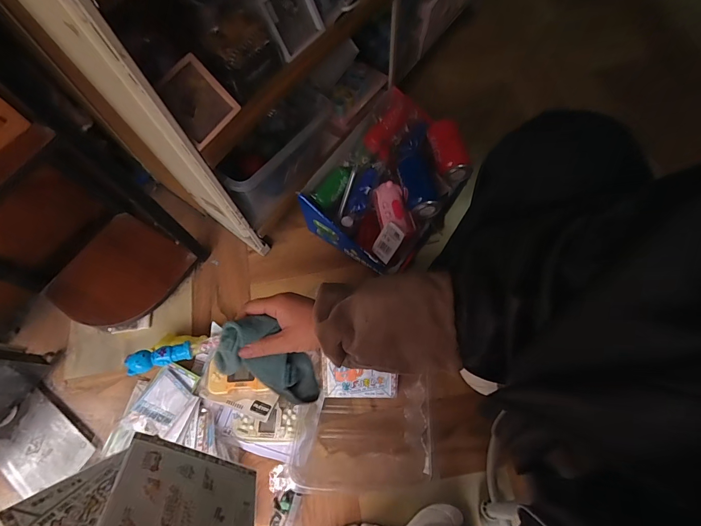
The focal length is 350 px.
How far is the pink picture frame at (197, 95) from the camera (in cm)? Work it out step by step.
Edges: (168, 72), (221, 130)
Actual size: about 10.6 cm
Size in the image = sqrt((221 - 168)^2 + (130 - 72)^2) = 79 px
Depth = focal length * actual size / size in the image = 350 * 10.6 / 79 = 47.0 cm
